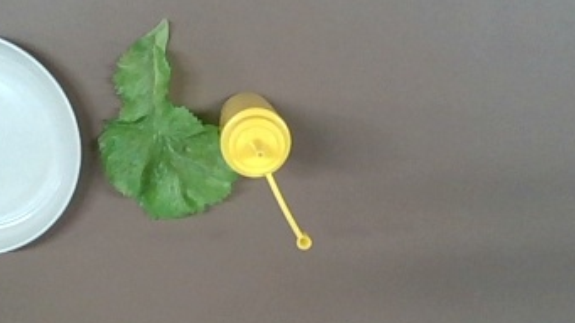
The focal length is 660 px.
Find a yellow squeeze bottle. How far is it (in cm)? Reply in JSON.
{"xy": [257, 138], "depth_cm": 43.3}
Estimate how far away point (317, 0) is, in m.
0.552
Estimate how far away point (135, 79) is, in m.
0.558
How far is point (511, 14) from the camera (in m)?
0.553
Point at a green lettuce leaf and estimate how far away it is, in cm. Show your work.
Position in the image: (162, 160)
Edge pixels: (118, 60), (191, 214)
Size in the image = sqrt((191 - 118)**2 + (214 - 60)**2) = 170 px
Physical size ~ 14.8 cm
Depth = focal length * physical size / size in the image = 660 * 14.8 / 170 = 57.5 cm
